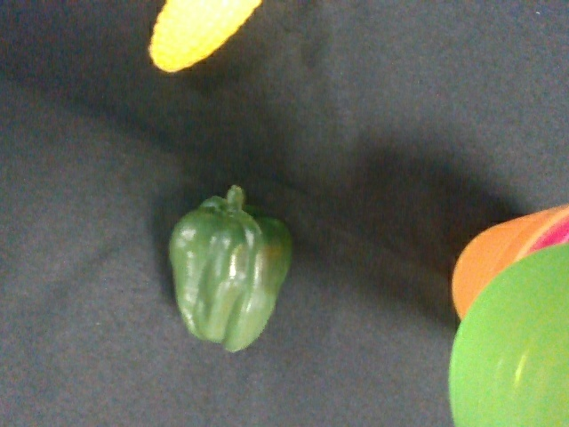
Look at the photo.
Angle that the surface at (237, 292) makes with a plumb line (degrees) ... 72 degrees
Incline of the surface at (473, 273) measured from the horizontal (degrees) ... 87 degrees
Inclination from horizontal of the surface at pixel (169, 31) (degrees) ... 25 degrees
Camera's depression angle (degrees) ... 88 degrees
